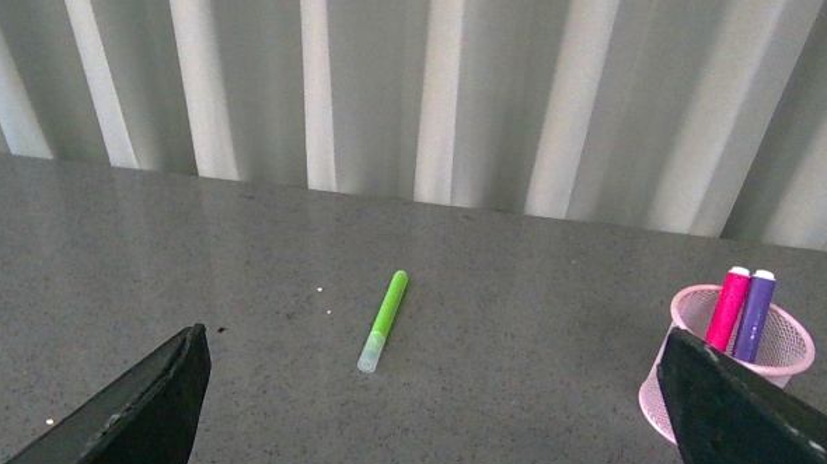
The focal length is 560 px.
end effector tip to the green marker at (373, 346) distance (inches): 15
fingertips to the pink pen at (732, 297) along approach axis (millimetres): 226
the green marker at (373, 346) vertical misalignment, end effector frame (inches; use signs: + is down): 10
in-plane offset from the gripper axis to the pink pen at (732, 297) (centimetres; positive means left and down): (-23, 16)
